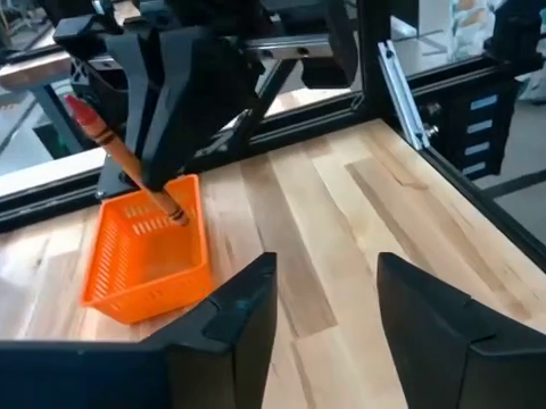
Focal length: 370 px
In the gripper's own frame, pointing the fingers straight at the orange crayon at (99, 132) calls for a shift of 3.8 in left and 1.3 in up.
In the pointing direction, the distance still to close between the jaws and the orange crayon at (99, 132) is 2.5 in.
